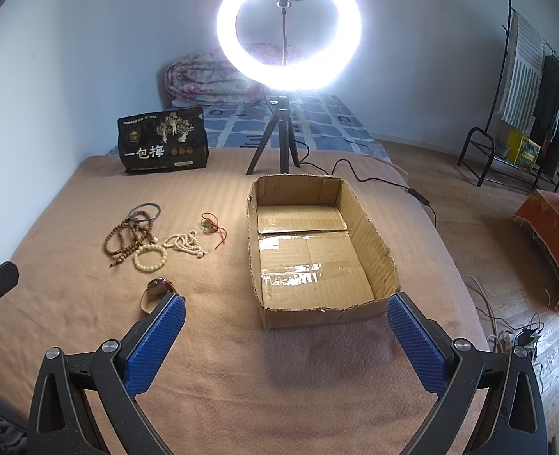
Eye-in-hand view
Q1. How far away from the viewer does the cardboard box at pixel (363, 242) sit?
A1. Around 0.358 m

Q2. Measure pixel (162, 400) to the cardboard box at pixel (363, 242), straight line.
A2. Around 0.357 m

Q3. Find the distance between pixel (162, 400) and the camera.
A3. Around 0.198 m

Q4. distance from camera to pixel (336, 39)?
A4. Around 0.315 m

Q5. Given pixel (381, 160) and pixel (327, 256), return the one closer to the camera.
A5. Pixel (327, 256)

